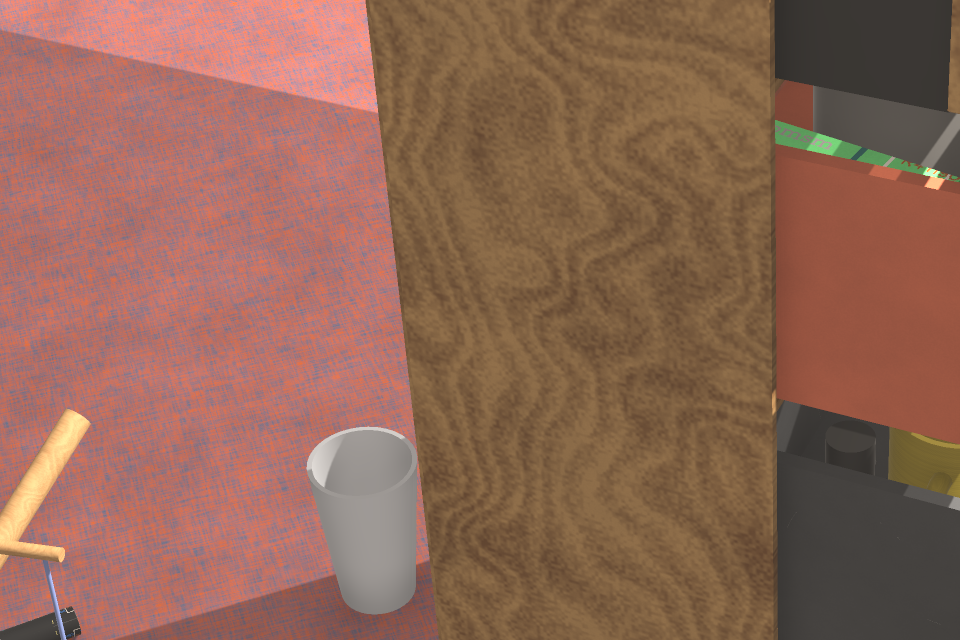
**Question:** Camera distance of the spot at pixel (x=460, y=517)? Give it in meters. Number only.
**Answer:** 1.30

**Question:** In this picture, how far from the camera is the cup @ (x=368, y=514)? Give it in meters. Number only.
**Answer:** 1.51

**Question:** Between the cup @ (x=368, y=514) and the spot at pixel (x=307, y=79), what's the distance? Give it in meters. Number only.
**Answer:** 0.63

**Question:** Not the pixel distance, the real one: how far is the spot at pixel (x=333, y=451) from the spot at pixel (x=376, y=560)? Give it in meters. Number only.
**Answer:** 0.07

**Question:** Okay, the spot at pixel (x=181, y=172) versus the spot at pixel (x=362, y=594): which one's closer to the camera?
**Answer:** spot at pixel (x=362, y=594)

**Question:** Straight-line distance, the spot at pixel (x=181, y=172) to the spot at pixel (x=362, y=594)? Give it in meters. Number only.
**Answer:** 0.52

